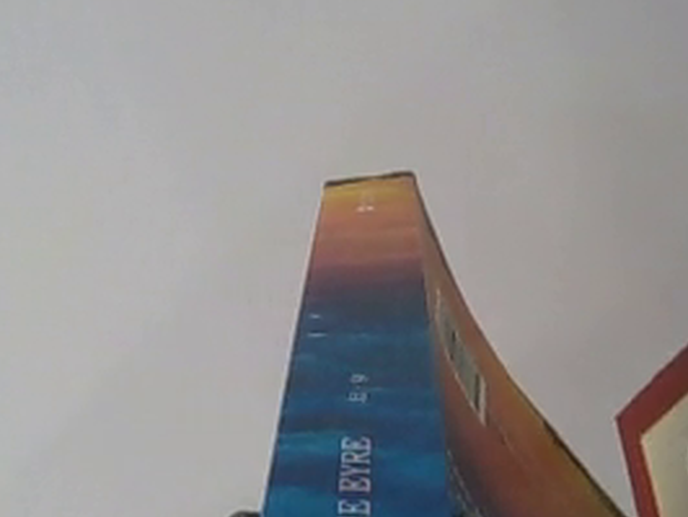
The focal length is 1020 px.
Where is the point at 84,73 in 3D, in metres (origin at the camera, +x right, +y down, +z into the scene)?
(-0.109, -0.077, 0.447)

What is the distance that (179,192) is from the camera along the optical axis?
0.48 metres

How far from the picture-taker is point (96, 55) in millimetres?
443

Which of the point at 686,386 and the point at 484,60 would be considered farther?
the point at 484,60

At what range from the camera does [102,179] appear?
0.47 m

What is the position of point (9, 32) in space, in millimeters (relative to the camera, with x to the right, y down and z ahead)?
(-137, -92, 438)

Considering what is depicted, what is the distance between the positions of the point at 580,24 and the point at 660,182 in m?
0.09

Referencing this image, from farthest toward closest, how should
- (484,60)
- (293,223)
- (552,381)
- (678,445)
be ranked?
1. (552,381)
2. (293,223)
3. (484,60)
4. (678,445)

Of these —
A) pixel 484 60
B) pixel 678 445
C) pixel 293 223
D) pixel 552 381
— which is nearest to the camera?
pixel 678 445

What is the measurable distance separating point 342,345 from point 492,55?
28.8 cm

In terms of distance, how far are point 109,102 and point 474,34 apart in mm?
158

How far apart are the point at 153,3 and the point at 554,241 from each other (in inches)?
8.26

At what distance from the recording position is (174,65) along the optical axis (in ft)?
1.46

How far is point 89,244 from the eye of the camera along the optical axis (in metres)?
0.49

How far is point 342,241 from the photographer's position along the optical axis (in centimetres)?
22.9

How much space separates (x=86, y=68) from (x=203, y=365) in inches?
6.56

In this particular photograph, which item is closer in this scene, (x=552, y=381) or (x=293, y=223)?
(x=293, y=223)

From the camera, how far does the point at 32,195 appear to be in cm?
48.0

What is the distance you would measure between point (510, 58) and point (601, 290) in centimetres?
13.3

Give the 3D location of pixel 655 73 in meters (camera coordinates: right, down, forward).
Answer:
(0.134, -0.078, 0.442)

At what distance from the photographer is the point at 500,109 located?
453 mm

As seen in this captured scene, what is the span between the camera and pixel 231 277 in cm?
50.4
